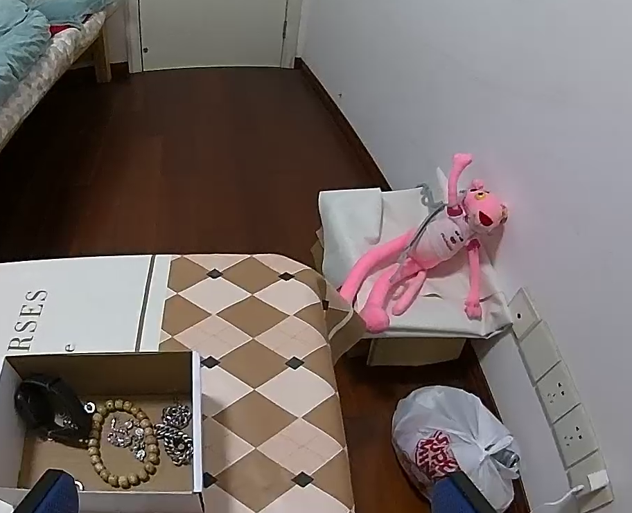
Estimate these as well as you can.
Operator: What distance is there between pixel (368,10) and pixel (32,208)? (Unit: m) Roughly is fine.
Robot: Roughly 1.4 m
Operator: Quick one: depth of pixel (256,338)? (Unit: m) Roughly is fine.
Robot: Roughly 0.4 m
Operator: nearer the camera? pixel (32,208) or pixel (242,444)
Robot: Pixel (242,444)
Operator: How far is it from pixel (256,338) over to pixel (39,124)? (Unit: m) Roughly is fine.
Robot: Roughly 1.9 m
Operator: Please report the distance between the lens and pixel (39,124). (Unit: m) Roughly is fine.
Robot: Roughly 1.7 m
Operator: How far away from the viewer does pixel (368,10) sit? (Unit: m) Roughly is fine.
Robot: Roughly 1.4 m
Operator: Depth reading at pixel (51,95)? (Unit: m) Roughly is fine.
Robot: Roughly 1.9 m
